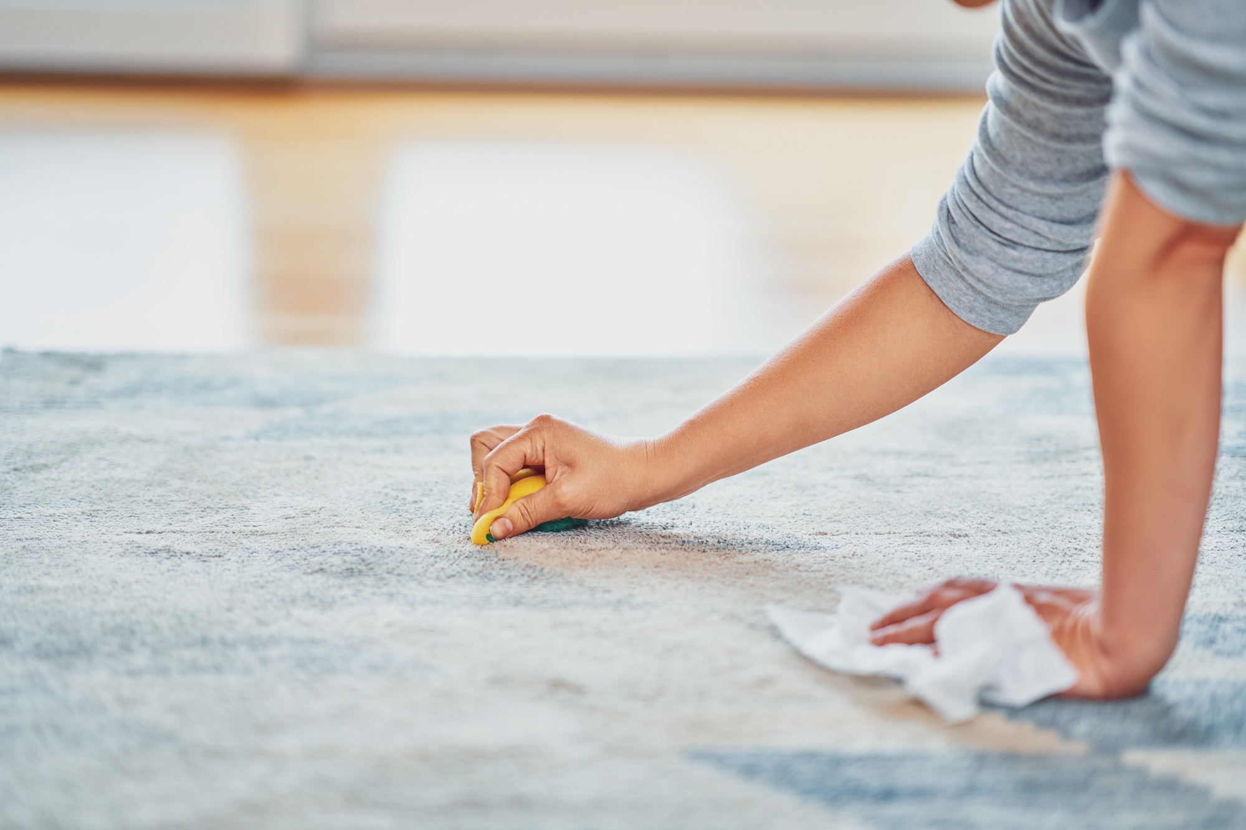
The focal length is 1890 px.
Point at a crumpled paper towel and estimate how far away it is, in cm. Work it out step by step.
Pixel: (963, 657)
Edge pixels: (771, 619), (1075, 669)
Span in the image = √((1075 - 771)² + (669 - 619)²) = 308 px
True span ≈ 18.0 cm
Depth = focal length · true span / span in the image = 1890 · 18.0 / 308 = 110.5 cm
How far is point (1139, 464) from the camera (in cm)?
105.7
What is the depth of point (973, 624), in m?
1.106
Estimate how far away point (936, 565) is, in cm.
130.5
